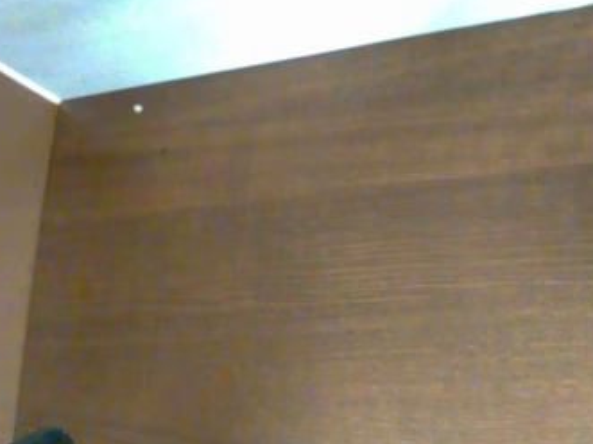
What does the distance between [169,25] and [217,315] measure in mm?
276

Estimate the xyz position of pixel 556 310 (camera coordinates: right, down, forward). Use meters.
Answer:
(0.207, 0.070, 0.434)

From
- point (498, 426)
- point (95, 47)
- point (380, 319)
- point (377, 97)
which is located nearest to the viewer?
point (498, 426)

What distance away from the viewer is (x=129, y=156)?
67.3cm

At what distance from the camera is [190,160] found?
63.6 cm

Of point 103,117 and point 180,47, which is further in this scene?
point 103,117

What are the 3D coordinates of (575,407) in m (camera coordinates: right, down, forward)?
(0.212, 0.142, 0.408)

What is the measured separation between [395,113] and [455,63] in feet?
0.242

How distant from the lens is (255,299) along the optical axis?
0.556 meters

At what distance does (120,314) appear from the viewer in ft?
2.025

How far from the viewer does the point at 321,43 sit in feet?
1.937

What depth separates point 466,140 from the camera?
1.671 ft

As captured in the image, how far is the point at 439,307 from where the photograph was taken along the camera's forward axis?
47.7cm

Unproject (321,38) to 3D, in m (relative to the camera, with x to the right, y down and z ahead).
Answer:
(0.027, -0.178, 0.580)

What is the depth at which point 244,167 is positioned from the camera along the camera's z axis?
23.77 inches

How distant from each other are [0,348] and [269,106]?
0.367 metres

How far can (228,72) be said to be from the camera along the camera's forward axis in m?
0.648

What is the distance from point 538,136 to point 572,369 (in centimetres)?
20.0

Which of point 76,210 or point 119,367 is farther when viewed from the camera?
point 76,210

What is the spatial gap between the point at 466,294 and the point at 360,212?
0.125m

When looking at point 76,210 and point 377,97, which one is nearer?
point 377,97

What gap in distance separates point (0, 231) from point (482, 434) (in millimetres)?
523

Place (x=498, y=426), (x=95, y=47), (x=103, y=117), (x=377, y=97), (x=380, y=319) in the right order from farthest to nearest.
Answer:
1. (x=103, y=117)
2. (x=95, y=47)
3. (x=377, y=97)
4. (x=380, y=319)
5. (x=498, y=426)
